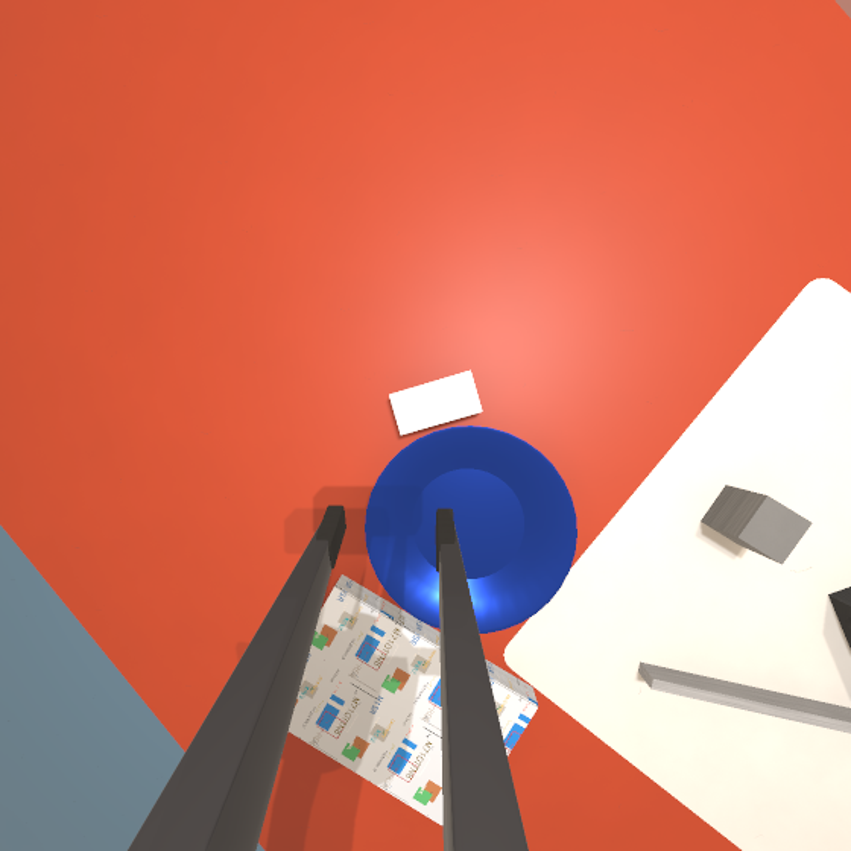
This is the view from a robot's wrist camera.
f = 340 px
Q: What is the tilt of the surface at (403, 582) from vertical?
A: roughly 63°
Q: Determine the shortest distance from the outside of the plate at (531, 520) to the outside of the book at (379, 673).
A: roughly 1.2 cm
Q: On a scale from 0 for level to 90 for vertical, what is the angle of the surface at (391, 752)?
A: roughly 0°
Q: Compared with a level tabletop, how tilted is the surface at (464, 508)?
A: roughly 0°
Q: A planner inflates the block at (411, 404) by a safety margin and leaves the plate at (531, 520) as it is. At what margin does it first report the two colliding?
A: roughly 0.5 cm
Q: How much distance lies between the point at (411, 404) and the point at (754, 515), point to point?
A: roughly 25.1 cm
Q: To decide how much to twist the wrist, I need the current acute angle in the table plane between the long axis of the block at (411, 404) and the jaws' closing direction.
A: roughly 18°
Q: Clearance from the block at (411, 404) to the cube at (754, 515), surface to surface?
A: roughly 19.4 cm
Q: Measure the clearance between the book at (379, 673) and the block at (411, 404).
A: roughly 13.1 cm
